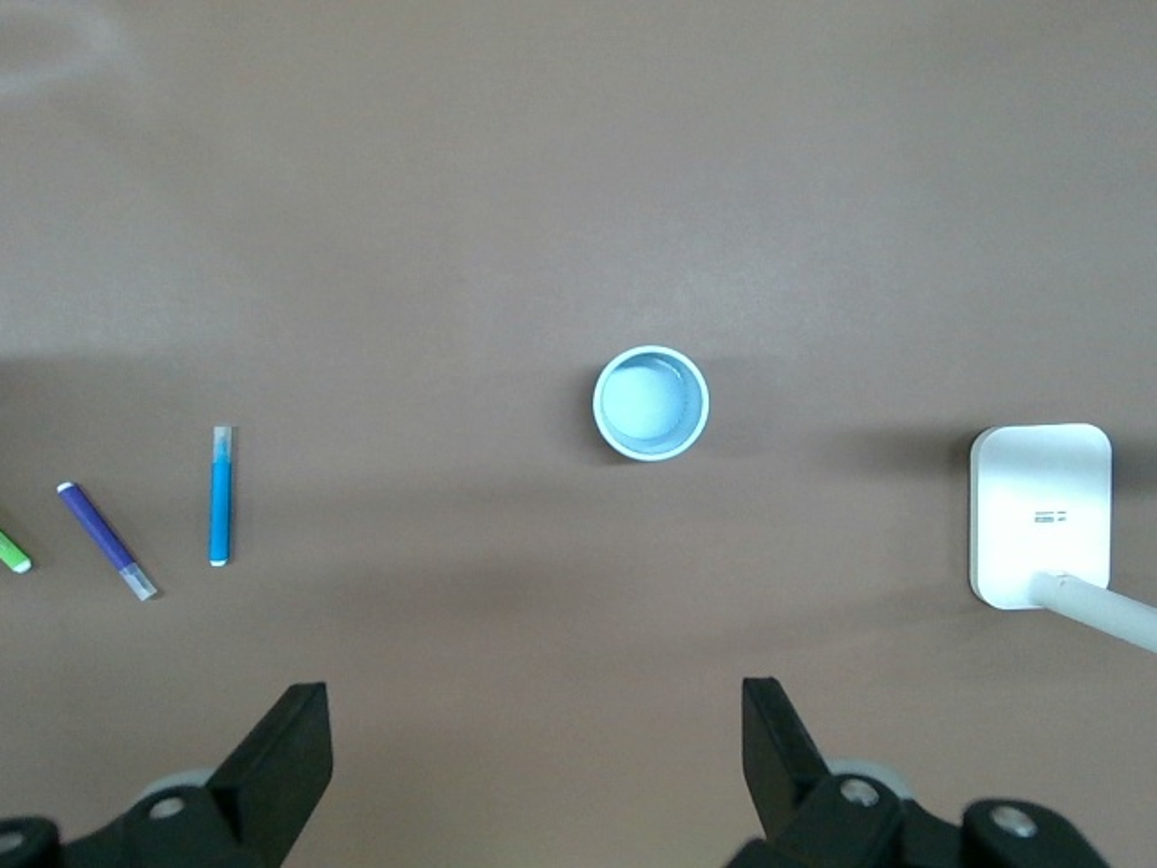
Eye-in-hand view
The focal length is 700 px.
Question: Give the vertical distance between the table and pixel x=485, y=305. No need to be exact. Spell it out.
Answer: zero centimetres

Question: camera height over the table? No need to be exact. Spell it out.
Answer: sixty-five centimetres

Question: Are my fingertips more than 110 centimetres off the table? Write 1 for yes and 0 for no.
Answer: 0

